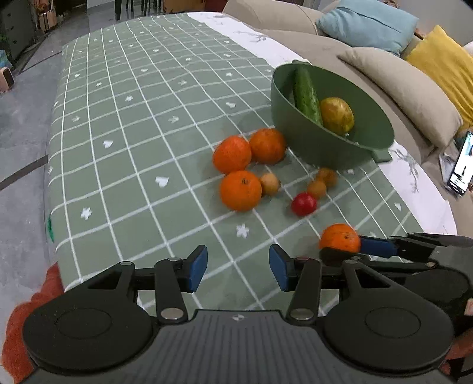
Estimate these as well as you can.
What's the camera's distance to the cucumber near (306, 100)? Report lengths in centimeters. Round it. 28 centimetres
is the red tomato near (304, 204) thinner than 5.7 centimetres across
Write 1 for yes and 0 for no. 1
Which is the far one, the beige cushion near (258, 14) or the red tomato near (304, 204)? the beige cushion
